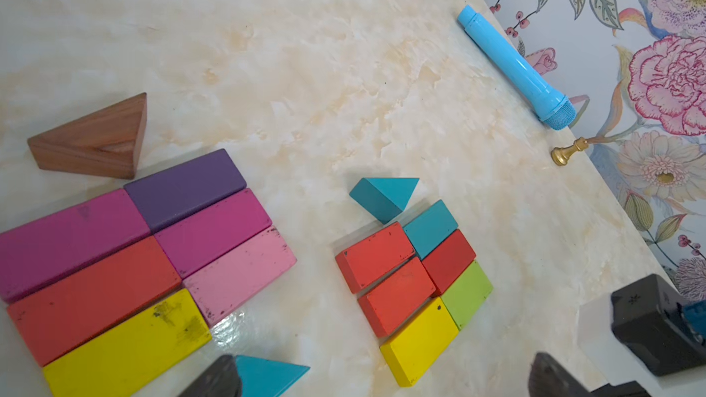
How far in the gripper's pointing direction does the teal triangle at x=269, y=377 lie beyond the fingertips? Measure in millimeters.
50
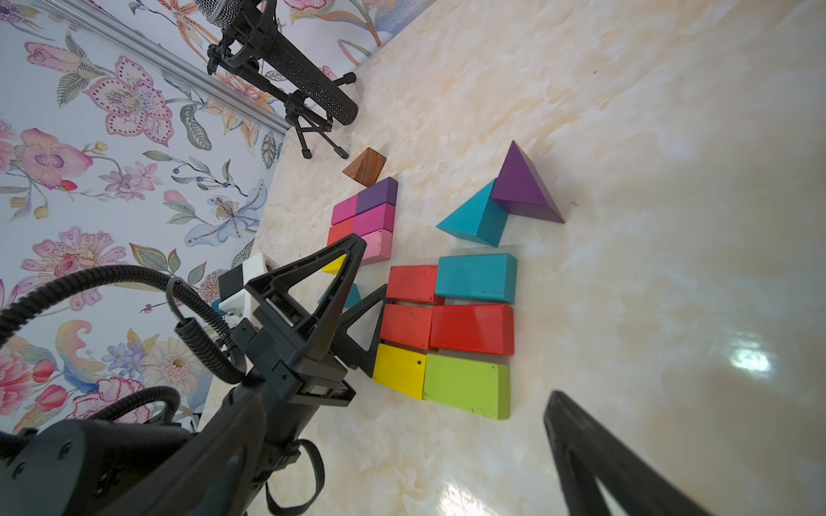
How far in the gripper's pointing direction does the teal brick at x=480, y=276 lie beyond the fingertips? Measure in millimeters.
114
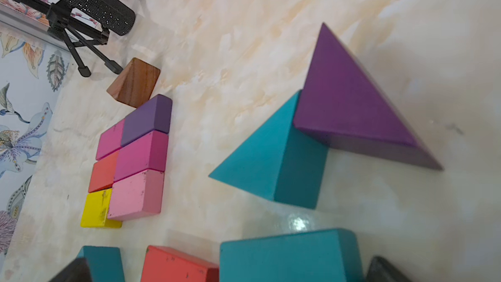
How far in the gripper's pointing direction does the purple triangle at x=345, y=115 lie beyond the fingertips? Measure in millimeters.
21
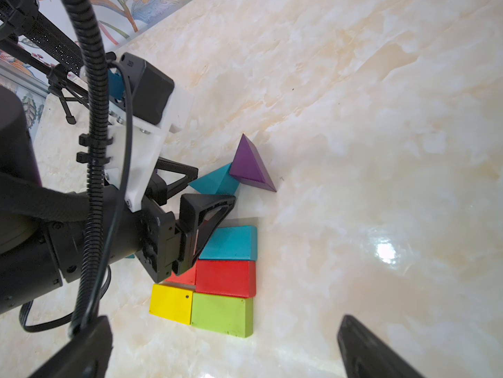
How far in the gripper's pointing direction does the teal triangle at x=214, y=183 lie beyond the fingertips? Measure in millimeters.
157
